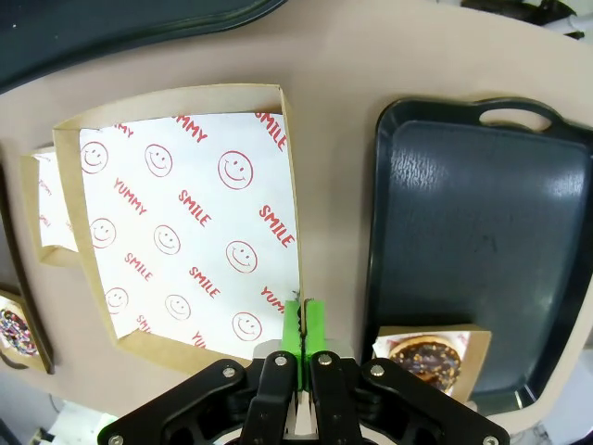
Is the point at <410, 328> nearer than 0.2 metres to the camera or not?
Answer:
No
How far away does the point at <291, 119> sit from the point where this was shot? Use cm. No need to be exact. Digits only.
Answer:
30
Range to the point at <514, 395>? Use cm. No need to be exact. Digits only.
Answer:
38
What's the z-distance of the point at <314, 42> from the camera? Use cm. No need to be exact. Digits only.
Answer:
27
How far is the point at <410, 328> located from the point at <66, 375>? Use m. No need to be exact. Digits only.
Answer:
0.57
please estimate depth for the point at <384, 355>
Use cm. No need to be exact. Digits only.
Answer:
33
